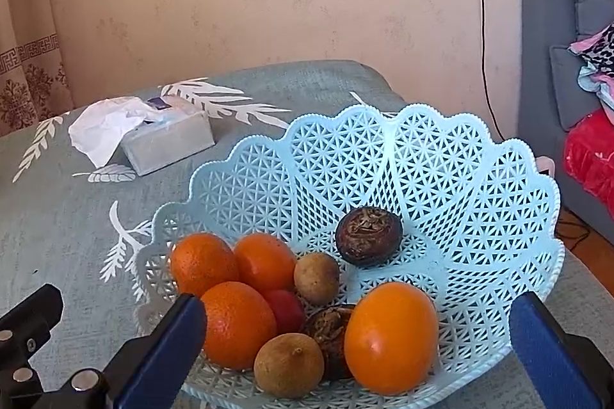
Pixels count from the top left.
Prompt: Cutting a taut straight cable from the camera to each object, which object, the dark brown fruit @ <367, 235> or the small tan fruit @ <289, 363>, gets the shorter cable?
Response: the small tan fruit

Prompt: For which would a laser rangefinder at the camera measure a longer light flight time: the dark brown fruit @ <367, 235> or the small tan fruit @ <289, 363>?
Response: the dark brown fruit

Prompt: Which side of the photo, bottom or top, should a crop start from so that the small tan fruit @ <289, 363> disappears before the dark brown fruit @ <367, 235>?
Response: bottom

